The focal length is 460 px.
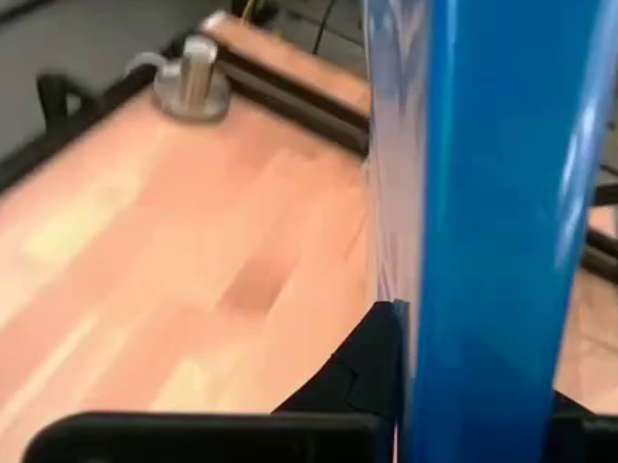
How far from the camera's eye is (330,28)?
99.18 inches

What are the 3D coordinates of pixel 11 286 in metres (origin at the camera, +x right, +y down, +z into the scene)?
(-0.263, 0.049, 0.420)

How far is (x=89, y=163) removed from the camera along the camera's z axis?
52.8 centimetres

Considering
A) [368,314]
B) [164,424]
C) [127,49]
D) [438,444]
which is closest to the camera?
[164,424]

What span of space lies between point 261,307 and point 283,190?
0.559ft

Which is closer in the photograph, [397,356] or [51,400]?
[397,356]

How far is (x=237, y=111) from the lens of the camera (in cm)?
65.1

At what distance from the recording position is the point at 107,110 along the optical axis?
0.576m

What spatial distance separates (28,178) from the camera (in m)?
0.495

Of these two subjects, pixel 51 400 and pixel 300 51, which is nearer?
pixel 51 400

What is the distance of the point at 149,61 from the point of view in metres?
0.638

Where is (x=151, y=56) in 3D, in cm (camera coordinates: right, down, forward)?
(-21.4, -23.8, 64.2)

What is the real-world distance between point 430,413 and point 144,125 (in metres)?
0.593

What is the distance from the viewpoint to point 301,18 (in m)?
2.532

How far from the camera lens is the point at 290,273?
503 millimetres

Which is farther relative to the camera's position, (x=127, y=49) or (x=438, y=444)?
(x=127, y=49)

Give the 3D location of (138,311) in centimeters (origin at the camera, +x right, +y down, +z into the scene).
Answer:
(-15.8, 7.5, 43.5)

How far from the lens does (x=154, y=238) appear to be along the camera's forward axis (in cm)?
48.9

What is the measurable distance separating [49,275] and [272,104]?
374mm

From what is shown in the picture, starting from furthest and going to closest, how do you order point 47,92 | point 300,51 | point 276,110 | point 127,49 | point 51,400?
1. point 127,49
2. point 300,51
3. point 276,110
4. point 47,92
5. point 51,400

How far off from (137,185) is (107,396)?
0.239m

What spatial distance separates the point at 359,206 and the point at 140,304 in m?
0.293

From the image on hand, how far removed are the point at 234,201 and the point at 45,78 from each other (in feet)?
0.857
